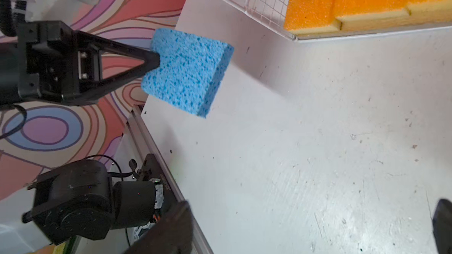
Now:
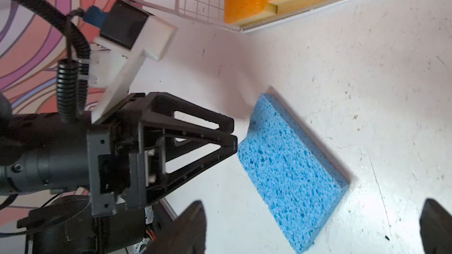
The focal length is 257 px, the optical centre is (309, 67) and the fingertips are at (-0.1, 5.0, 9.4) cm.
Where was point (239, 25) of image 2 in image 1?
[296, 34]
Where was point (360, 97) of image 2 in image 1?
[422, 128]
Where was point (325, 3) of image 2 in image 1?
[397, 29]
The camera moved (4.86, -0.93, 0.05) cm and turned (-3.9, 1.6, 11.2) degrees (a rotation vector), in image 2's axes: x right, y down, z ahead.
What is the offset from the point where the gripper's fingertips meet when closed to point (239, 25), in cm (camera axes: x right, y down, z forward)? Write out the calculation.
Match in image 1: (296, 34)
Lens distortion: small
With the camera's turn undone = (296, 34) rotated by (3.9, -1.6, -11.2) degrees = (281, 20)
Shift in x = 281 - 239 = 42 px
Pixels from centre = 281 - 309 = -28 px
Depth = (focal length * move right - pixels from centre * move ahead) / shift = (257 * 4.86 - (-28) * 0.05) / 42 = (1249.02 - (-1.4)) / 42 = 1250.42 / 42 = 29.8 cm
Right of the camera: about -8.1 cm
Down from the camera: about -4.5 cm
Offset = (right, down, depth) - fingertips = (-8.1, -4.5, 29.8) - (-0.1, 5.0, 9.4) = (-8.0, -9.5, 20.4) cm
Between the fingers? no
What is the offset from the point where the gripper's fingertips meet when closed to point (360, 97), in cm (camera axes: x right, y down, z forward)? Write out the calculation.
Match in image 1: (422, 128)
Lens distortion: small
With the camera's turn undone = (422, 128) rotated by (3.9, -1.6, -11.2) degrees = (420, 88)
Shift in x = 420 - 360 = 60 px
Pixels from centre = 420 - 309 = 111 px
Depth = (focal length * move right - pixels from centre * move ahead) / shift = (257 * 4.86 - 111 * 0.05) / 60 = (1249.02 - 5.55) / 60 = 1243.47 / 60 = 20.7 cm
Right of the camera = (x - centre x) * depth / focal length = (360 - 309) * 20.7 / 257 = 4.1 cm
Down from the camera = (y - centre y) * depth / focal length = (97 - 67) * 20.7 / 257 = 2.4 cm
Offset = (right, down, depth) - fingertips = (4.1, 2.4, 20.7) - (-0.1, 5.0, 9.4) = (4.2, -2.6, 11.3) cm
Between the fingers? no
